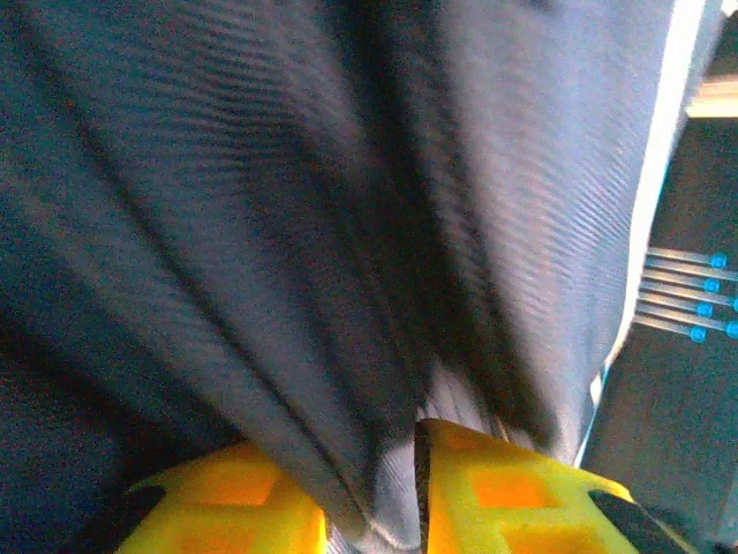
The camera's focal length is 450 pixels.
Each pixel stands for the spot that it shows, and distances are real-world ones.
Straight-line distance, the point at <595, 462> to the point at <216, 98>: 80.4 centimetres.
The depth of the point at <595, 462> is 69.3 centimetres.
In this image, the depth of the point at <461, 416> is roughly 8.9 centimetres.
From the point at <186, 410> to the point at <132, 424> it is 0.8 centimetres.
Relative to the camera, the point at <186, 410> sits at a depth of 6.8 centimetres.
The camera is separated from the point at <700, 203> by 68.3 centimetres.
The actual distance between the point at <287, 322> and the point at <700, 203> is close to 82.0 centimetres.
